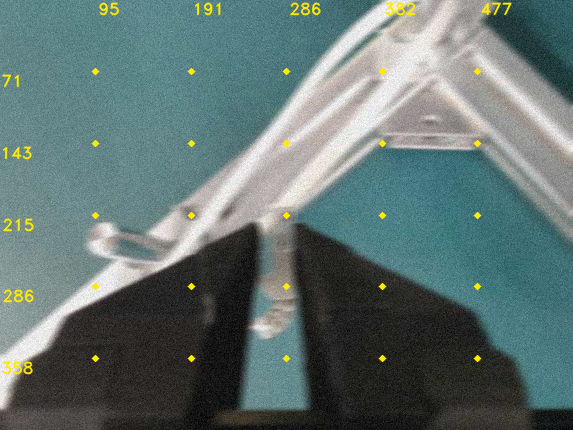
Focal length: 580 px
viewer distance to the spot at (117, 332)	7.8 centimetres
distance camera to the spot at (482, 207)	24.8 centimetres
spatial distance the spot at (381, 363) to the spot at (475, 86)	19.6 centimetres
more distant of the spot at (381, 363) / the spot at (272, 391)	The spot at (272, 391)
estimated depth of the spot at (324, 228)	26.5 centimetres
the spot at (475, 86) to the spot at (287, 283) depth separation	7.9 centimetres
